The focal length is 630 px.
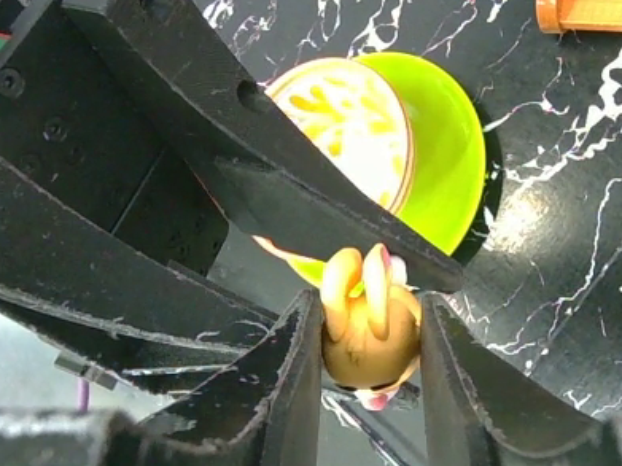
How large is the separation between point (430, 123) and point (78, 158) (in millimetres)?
257

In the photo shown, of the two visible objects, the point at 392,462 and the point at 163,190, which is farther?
the point at 392,462

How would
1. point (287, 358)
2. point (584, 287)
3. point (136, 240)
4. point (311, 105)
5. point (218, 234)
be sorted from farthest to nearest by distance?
1. point (311, 105)
2. point (584, 287)
3. point (218, 234)
4. point (136, 240)
5. point (287, 358)

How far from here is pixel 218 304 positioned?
14.5 cm

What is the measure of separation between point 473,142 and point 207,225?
19.4 cm

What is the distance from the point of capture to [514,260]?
0.334 metres

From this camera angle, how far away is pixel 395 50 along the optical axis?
1.296 ft

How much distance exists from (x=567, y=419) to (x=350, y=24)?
38.1 cm

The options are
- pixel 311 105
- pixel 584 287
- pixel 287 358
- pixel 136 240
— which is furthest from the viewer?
pixel 311 105

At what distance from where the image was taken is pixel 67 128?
0.142 meters

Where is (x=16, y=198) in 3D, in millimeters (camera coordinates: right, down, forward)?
(-52, -6, 118)

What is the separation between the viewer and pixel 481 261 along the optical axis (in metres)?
0.345

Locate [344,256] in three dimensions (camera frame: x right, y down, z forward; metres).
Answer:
(0.008, 0.005, 0.139)

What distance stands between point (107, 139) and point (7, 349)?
490 mm

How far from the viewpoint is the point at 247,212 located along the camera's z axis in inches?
7.44

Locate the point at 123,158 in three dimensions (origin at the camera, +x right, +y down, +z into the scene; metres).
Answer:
(-0.046, -0.019, 0.160)

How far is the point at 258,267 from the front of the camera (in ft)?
1.404

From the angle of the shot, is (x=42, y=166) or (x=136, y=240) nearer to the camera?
(x=42, y=166)

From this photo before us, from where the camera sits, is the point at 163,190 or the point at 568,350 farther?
the point at 568,350

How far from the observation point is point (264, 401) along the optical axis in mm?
86

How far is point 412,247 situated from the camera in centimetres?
16.9

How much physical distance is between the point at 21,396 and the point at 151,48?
1.640 ft

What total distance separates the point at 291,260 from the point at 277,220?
21.3cm
